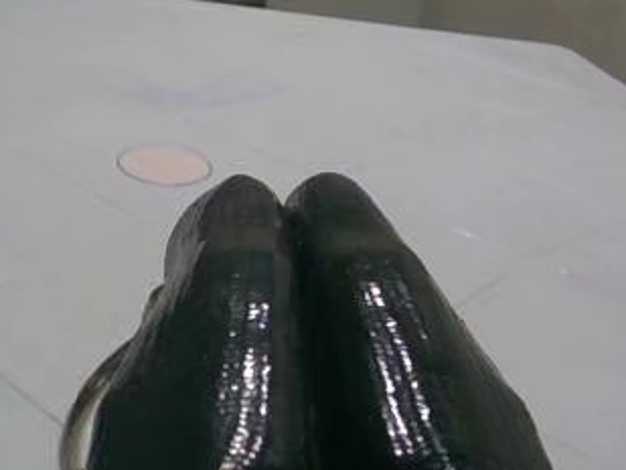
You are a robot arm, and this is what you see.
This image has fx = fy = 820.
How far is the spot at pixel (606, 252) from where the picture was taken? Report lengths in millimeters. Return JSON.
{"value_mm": 413}

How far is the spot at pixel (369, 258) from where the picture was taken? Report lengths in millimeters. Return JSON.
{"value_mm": 75}

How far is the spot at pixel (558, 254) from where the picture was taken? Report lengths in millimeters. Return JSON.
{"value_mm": 403}

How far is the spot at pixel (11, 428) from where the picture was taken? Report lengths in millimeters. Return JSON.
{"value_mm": 232}

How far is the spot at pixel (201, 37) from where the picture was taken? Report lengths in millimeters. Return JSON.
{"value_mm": 702}

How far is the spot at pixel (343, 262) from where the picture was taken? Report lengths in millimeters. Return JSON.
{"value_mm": 75}

